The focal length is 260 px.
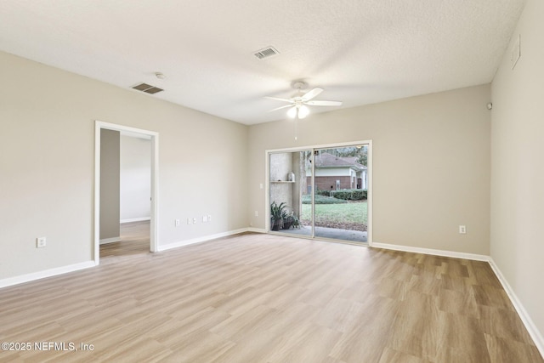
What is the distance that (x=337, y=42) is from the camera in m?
2.91

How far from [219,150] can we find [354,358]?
198 inches

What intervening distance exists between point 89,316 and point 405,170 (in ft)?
16.3

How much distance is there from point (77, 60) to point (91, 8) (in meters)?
1.30

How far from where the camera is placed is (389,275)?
3.44 metres

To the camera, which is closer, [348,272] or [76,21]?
[76,21]

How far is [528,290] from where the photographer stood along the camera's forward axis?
2.23m

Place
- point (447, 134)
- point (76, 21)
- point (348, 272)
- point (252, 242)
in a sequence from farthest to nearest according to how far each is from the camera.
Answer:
point (252, 242)
point (447, 134)
point (348, 272)
point (76, 21)

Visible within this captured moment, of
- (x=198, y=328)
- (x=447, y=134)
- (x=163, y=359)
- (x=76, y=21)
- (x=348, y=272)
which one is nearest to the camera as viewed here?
(x=163, y=359)

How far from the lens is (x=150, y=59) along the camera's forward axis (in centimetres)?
329

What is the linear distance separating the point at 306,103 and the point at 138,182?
7251 mm

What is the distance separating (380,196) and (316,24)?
11.4ft

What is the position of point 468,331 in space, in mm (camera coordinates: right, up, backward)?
(1612, -1226, -2107)

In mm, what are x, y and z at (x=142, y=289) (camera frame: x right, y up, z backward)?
(-1508, -1256, -2992)

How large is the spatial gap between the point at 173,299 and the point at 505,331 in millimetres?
3002

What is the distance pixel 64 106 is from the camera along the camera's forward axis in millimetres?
3602

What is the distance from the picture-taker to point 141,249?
16.1 ft

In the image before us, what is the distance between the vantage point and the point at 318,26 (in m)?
2.61

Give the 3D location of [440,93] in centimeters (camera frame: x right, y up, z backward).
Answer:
(291, 151, -443)

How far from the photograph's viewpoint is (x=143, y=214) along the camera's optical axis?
9.05 m

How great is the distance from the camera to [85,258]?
12.5ft

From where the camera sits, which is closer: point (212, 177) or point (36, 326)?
point (36, 326)
